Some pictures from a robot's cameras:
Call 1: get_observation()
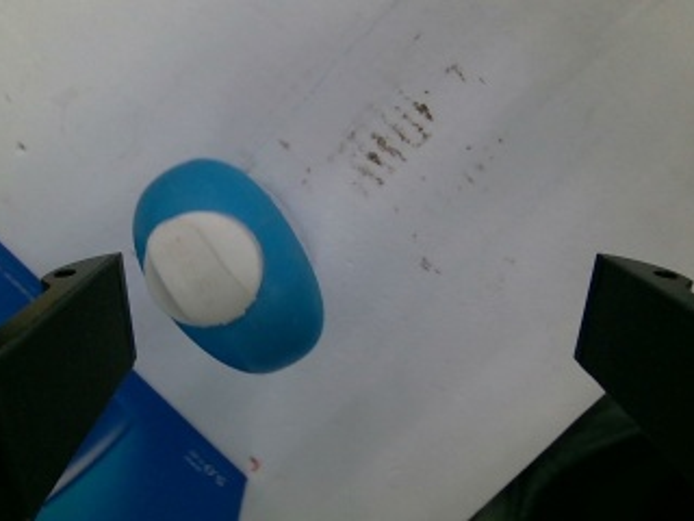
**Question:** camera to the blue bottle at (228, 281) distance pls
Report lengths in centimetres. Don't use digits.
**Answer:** Thirteen centimetres

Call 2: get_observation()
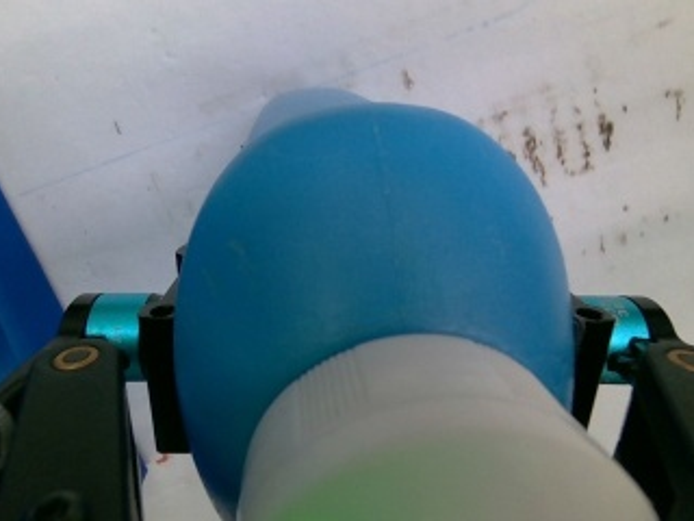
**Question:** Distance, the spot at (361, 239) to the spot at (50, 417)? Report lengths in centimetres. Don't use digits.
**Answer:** Five centimetres

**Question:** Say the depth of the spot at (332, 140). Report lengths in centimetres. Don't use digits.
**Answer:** Eight centimetres

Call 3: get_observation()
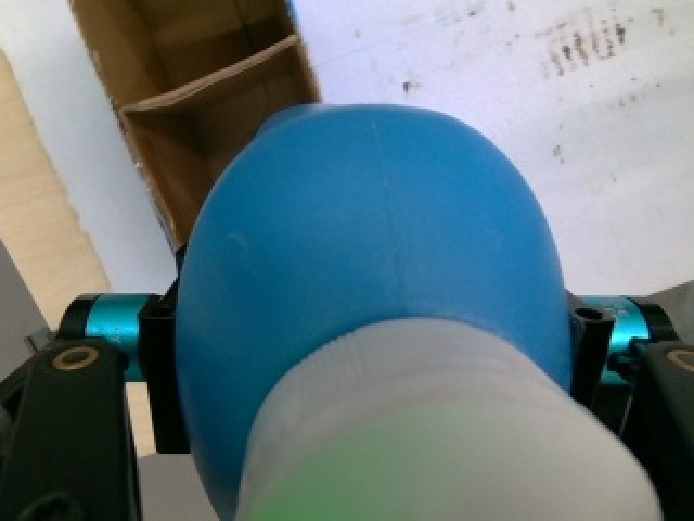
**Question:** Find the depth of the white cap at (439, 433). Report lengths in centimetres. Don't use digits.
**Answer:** Five centimetres

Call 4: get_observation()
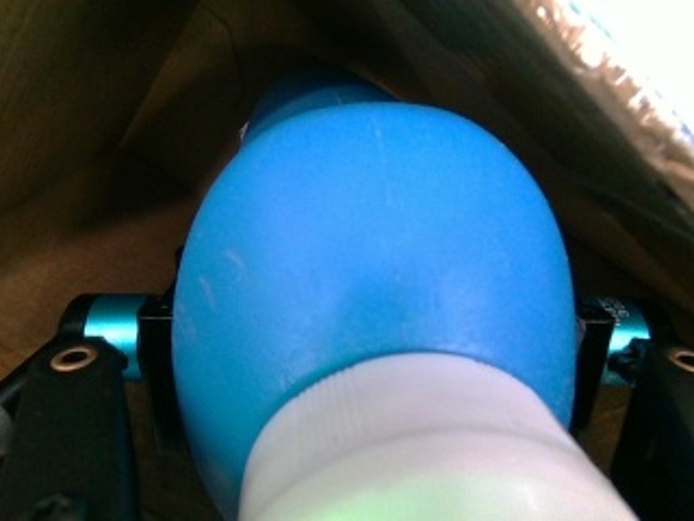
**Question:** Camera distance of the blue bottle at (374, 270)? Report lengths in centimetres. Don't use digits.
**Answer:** Seven centimetres

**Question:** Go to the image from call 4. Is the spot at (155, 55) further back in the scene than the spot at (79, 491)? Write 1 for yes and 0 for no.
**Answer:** 1

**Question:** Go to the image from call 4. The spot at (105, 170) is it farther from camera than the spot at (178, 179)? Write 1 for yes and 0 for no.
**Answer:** 0

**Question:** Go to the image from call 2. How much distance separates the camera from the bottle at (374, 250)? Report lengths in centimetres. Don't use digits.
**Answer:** Eight centimetres

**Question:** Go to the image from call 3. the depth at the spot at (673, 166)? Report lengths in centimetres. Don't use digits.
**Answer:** Forty-four centimetres

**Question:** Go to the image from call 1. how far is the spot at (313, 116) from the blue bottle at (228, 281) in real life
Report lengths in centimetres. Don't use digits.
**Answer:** Twenty-one centimetres

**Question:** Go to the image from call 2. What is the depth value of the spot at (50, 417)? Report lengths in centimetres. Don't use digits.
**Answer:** Six centimetres

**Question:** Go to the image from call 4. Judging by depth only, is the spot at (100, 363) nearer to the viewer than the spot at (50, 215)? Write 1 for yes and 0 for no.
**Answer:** 1

